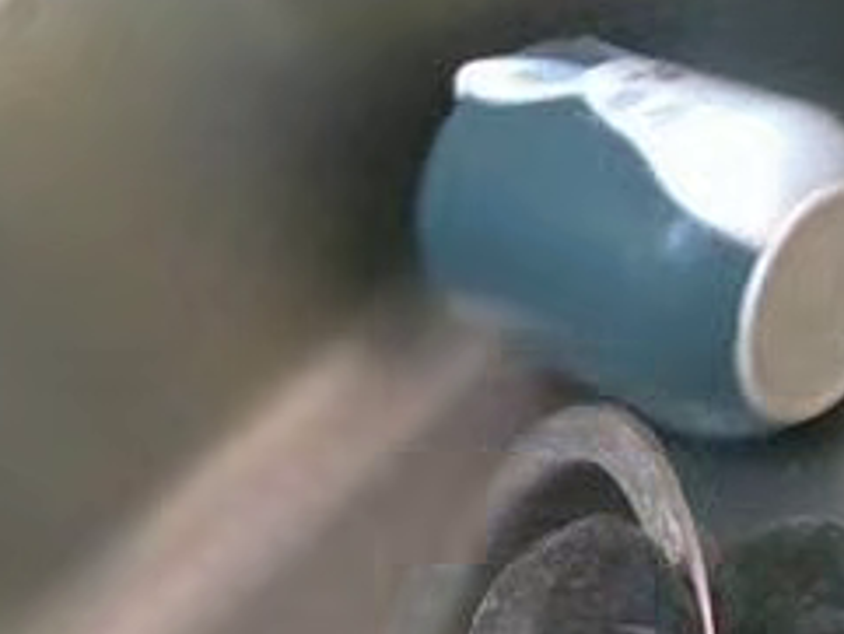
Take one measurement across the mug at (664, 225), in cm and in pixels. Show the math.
Physical size ≈ 7.4 cm
Edges: (609, 392), (714, 77)
Apparent size = √((714 − 609)² + (392 − 77)²) = 332 px
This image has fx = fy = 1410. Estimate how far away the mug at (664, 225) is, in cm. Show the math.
Depth = focal length × physical size / apparent size = 1410 × 7.4 / 332 = 31.4 cm
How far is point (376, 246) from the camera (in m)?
0.36
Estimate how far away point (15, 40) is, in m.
0.30
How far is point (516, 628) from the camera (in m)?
0.08
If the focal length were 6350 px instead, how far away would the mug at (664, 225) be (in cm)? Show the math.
Depth = focal length × physical size / apparent size = 6350 × 7.4 / 332 = 141.5 cm
